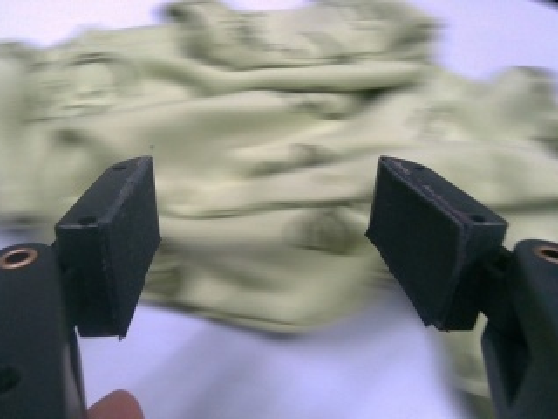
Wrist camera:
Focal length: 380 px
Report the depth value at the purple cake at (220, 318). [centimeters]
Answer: no purple cake visible
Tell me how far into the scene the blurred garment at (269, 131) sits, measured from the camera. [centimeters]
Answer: about 18 cm
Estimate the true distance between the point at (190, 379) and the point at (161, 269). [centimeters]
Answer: about 4 cm
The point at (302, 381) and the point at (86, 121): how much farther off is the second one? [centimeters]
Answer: about 4 cm
